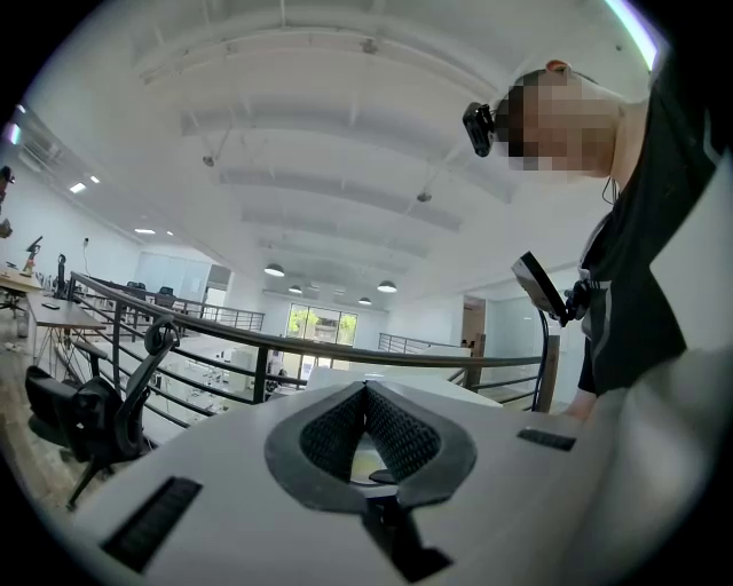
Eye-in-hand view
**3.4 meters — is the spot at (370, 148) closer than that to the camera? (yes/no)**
Yes

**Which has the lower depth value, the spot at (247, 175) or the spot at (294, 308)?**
The spot at (247, 175)

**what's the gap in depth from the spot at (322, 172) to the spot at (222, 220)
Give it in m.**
About 0.52 meters

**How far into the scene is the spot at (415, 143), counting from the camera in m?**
About 2.08 meters

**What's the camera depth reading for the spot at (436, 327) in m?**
About 4.98 meters

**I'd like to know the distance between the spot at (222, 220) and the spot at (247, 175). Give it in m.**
About 1.43 meters

